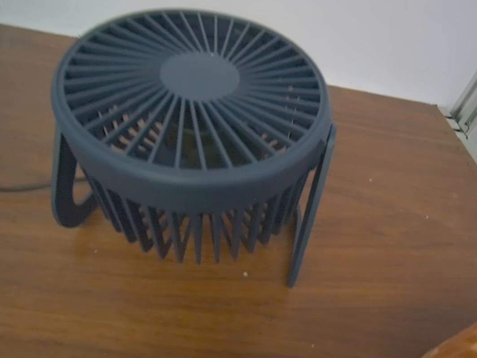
With the gripper opened to 300 millimeters, will the navy desk fan at <197, 129> fit between the fingers?

yes

